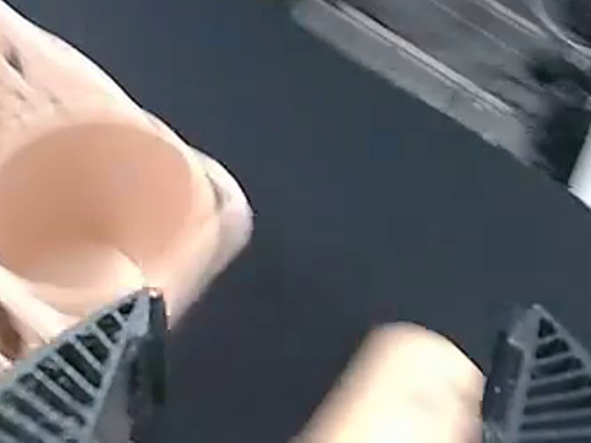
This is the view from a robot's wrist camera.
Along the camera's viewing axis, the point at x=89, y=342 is 0.11 meters out.
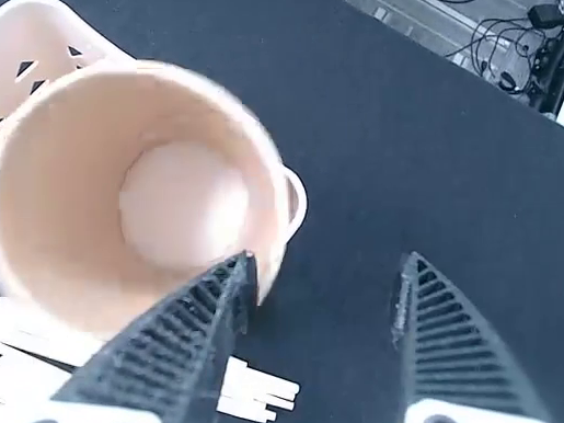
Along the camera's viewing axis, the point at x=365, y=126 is 0.37 meters out.
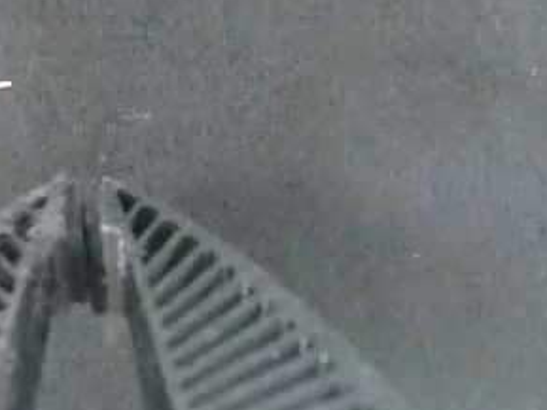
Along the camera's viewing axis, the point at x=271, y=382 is 0.09 meters out.
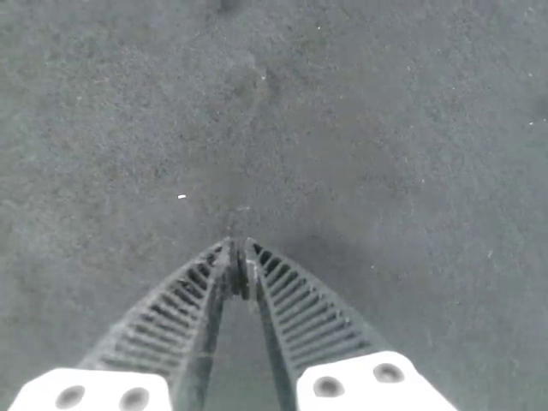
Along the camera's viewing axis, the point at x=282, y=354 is 0.09 meters out.
